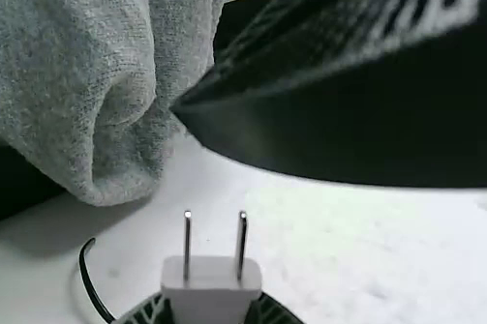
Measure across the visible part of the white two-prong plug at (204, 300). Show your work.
Real span ≈ 2.3 cm
Edge pixels: (169, 300), (254, 300)
Apparent span = 254 - 169 = 85 px
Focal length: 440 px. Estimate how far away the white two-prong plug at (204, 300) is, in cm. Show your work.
Depth = focal length · real span / apparent span = 440 · 2.3 / 85 = 11.9 cm
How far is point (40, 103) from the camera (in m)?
0.32
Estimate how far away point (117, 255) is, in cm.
33.6
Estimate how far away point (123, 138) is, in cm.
38.9
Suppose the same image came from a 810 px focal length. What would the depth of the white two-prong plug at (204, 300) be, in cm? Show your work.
Depth = focal length · real span / apparent span = 810 · 2.3 / 85 = 21.9 cm
